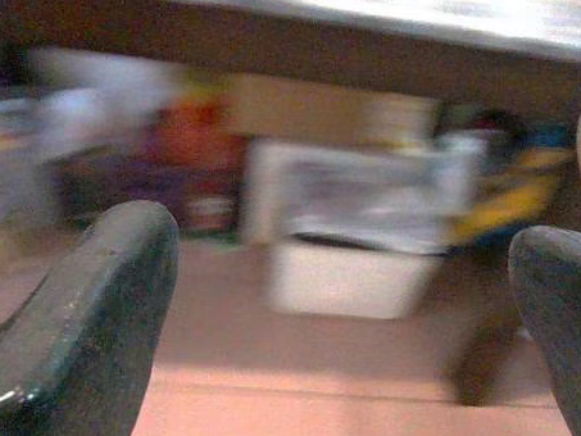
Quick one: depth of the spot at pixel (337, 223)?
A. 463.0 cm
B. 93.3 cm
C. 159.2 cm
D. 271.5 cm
B.
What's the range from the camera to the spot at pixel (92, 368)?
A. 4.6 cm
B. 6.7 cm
B.
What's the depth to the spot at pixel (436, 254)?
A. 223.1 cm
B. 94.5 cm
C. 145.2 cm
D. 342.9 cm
B.
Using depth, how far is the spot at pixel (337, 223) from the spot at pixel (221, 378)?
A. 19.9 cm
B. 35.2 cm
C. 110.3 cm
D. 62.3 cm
B.
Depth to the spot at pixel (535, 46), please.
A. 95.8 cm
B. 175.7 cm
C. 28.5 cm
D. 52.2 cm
D.
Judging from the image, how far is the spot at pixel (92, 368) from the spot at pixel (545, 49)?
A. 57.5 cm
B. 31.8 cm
A.
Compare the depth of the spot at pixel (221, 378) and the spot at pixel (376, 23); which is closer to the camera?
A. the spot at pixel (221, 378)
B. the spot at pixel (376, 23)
B.
